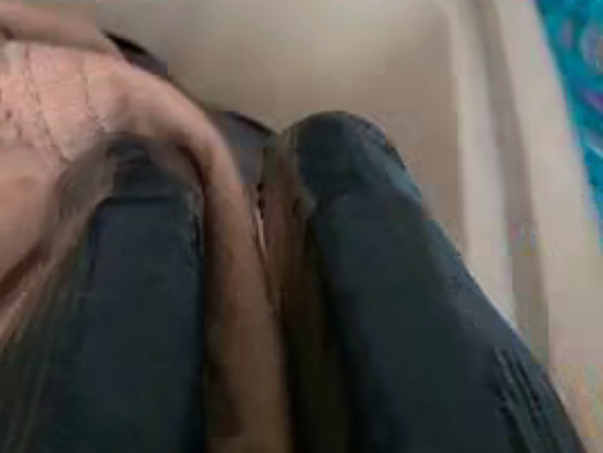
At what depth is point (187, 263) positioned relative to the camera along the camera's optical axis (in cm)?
6.7

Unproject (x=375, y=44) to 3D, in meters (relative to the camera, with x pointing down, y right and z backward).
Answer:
(-0.067, 0.027, -0.339)

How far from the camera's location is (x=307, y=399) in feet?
0.226

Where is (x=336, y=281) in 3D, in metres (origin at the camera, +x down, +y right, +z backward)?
(0.004, 0.002, -0.067)

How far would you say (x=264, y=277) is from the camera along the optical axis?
82 millimetres

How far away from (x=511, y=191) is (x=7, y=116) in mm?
183

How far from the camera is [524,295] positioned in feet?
0.748

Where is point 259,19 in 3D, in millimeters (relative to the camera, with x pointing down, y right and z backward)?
(-82, -16, -358)

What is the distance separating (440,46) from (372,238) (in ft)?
0.836

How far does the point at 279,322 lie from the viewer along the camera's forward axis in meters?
0.078

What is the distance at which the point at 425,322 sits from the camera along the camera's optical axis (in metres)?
0.065

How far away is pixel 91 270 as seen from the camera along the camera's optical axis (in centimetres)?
6.5

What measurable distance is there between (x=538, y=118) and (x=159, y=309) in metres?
0.236

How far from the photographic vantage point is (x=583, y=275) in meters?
0.237

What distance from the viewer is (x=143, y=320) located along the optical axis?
6.2 cm
